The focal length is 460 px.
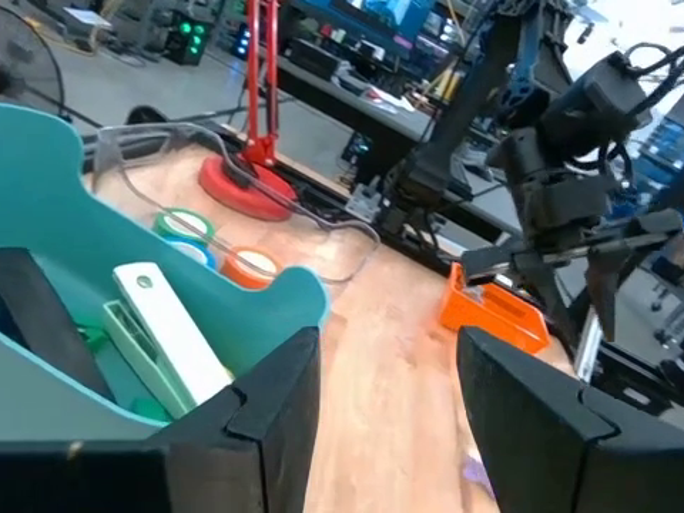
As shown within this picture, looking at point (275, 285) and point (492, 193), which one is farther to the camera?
point (492, 193)

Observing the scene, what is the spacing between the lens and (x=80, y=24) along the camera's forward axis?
11.848ft

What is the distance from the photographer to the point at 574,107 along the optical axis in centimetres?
38.7

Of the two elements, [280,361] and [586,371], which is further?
[586,371]

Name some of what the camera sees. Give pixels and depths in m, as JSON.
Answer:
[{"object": "teal bin", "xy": [56, 227], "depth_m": 0.366}]

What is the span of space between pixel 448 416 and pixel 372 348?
0.349ft

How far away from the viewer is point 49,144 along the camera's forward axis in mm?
340

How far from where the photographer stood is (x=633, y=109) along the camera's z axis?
1.202 ft

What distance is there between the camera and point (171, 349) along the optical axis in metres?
0.310

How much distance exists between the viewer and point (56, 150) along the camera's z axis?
34.4 cm

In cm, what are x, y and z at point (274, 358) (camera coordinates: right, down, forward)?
(-1.3, 1.9, 8.6)

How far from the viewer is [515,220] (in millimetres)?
1140

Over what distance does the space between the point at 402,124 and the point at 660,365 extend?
0.717 metres

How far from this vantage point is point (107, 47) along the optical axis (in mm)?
3958

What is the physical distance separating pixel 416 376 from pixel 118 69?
13.383ft

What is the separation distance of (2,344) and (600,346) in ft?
2.857

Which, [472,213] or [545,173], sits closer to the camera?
[545,173]

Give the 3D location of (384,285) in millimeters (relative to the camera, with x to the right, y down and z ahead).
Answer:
(60, 42, 656)
